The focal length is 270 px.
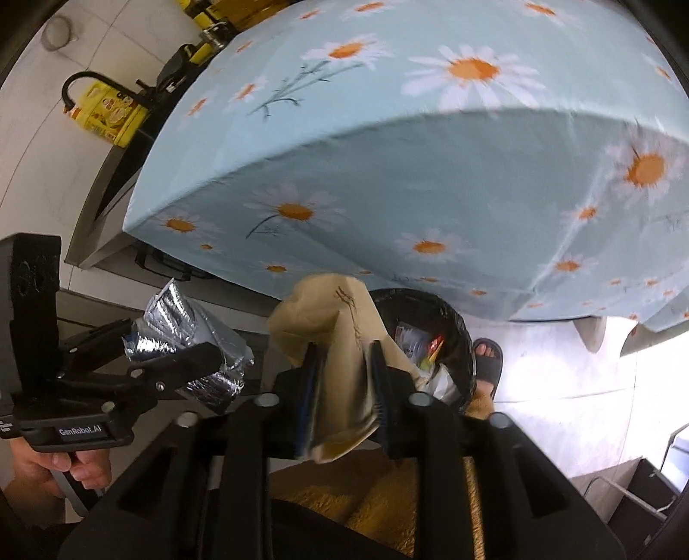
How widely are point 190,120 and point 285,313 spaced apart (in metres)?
0.204

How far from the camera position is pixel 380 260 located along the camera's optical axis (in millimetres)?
230

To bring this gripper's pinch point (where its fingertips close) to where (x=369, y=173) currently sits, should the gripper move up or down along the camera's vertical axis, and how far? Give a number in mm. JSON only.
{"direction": "up", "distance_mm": 87}

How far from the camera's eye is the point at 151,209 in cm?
15.6

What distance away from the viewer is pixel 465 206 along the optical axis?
0.123 meters

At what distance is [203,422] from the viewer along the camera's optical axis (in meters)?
0.066

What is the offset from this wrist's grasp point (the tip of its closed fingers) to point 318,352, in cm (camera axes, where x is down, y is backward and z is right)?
(-0.9, 2.4, -1.0)

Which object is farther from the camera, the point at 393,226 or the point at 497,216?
the point at 393,226

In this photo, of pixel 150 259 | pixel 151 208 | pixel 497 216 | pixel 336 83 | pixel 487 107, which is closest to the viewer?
pixel 487 107

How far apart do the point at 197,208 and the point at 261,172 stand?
0.068m

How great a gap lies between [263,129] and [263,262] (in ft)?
0.587

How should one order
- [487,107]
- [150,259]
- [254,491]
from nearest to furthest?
[254,491] < [487,107] < [150,259]

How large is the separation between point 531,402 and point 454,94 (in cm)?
94.6

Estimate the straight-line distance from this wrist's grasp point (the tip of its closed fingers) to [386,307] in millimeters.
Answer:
307

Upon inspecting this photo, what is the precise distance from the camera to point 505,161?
84 mm

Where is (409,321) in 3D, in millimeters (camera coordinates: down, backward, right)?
(61, -446, 119)

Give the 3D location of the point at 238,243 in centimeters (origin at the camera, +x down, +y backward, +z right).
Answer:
(-3.7, -22.0, -9.1)

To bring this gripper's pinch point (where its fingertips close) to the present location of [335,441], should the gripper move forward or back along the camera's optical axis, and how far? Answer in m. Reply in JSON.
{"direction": "back", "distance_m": 0.039}

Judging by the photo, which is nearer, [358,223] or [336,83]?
[336,83]

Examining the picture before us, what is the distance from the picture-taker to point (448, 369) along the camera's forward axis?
39.9 centimetres

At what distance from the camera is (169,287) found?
130mm

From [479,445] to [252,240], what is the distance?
206 mm

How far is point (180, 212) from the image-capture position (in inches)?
6.18

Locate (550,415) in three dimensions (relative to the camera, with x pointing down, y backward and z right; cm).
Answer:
(43.6, -59.8, 70.3)

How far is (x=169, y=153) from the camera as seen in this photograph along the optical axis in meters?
0.173

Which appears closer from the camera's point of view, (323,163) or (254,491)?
(254,491)

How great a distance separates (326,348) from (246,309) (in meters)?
0.968
